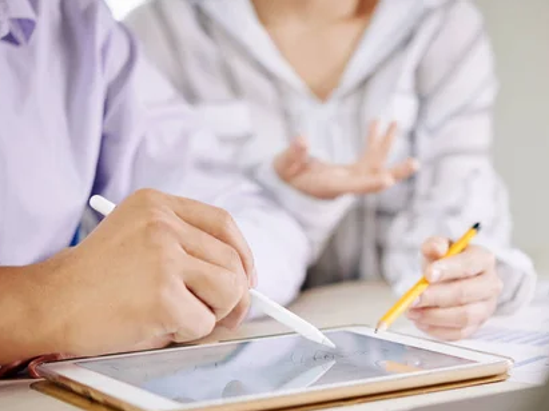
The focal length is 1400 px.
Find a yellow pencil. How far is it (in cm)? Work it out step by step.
Pixel: (424, 283)
Endpoints: (377, 331), (478, 224)
Size in the image = √((478 - 377)² + (331 - 224)²) = 147 px
Physical size ≈ 10.4 cm
Depth = focal length × physical size / size in the image = 1400 × 10.4 / 147 = 99.0 cm
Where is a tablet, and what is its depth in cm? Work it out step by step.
Pixel: (267, 375)
Endpoints: (43, 375), (508, 359)
Size in the image = √((508 - 43)² + (375 - 359)²) = 465 px
Physical size ≈ 27.1 cm
Depth = focal length × physical size / size in the image = 1400 × 27.1 / 465 = 81.6 cm
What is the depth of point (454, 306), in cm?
101.5
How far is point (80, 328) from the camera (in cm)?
85.0
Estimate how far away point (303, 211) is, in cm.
132.5
